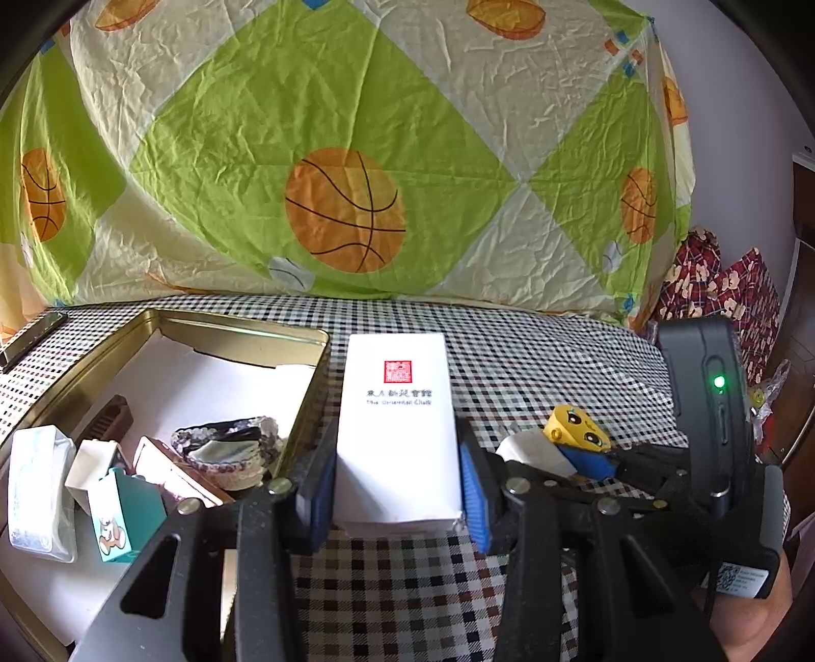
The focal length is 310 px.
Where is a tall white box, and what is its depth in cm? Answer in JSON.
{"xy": [397, 484], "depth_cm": 9.0}
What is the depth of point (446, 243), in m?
0.395
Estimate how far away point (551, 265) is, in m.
0.450
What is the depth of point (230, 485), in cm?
12.9
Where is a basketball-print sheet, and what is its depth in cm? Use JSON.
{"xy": [493, 153], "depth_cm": 34.2}
